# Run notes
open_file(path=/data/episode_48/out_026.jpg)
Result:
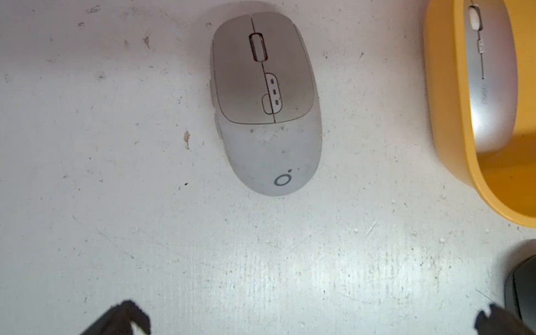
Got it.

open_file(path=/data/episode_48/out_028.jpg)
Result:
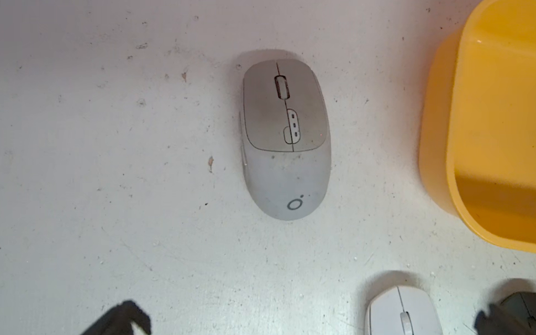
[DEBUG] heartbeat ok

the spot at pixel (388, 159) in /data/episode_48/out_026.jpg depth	10.1 inches
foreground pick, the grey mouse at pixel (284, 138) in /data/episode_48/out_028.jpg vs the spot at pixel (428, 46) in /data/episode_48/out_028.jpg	the grey mouse at pixel (284, 138) in /data/episode_48/out_028.jpg
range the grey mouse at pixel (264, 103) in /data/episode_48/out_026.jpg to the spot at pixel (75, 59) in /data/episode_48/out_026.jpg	4.9 inches
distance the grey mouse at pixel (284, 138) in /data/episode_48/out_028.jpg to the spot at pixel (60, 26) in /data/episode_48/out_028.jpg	6.9 inches
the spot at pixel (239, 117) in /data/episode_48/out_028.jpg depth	11.0 inches
